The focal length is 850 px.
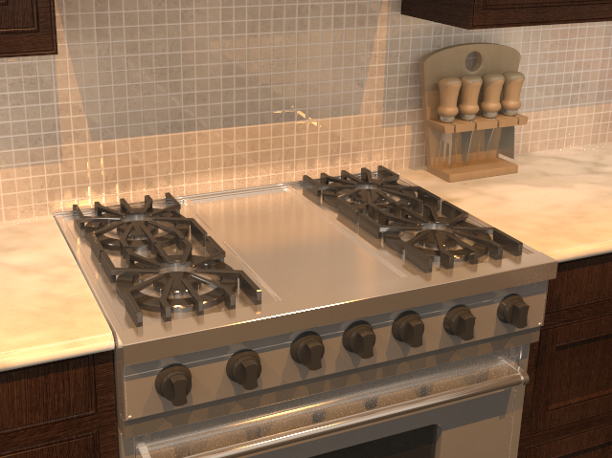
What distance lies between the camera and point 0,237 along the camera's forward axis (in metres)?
1.83

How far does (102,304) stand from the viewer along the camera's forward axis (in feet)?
5.03

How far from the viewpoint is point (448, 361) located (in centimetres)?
177

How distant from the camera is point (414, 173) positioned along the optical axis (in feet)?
7.61

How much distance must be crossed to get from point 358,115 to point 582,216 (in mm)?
614

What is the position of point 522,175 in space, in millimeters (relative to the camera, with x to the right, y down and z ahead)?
(588, -148, 2322)

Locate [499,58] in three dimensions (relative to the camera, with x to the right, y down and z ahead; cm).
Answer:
(52, -46, 229)

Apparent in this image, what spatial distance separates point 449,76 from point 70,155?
1.00 m

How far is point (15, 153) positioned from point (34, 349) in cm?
64

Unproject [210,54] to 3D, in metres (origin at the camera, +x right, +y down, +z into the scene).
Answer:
(-0.23, -0.42, 1.99)

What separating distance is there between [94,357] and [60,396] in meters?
0.09

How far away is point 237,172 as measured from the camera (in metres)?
2.13

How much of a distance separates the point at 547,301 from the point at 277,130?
2.52 ft

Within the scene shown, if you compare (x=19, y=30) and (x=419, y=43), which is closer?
(x=19, y=30)

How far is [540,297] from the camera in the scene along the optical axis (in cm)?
181

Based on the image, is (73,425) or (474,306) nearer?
(73,425)

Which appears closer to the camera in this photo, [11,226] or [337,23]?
[11,226]

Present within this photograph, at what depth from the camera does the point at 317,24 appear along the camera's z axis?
2.09 metres

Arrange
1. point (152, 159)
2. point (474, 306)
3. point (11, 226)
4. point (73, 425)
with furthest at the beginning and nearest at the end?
point (152, 159) > point (11, 226) > point (474, 306) > point (73, 425)

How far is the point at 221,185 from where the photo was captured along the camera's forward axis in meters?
2.13

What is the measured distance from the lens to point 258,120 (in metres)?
2.11

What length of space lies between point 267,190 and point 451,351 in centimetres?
66

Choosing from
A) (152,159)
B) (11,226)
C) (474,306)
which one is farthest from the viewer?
(152,159)
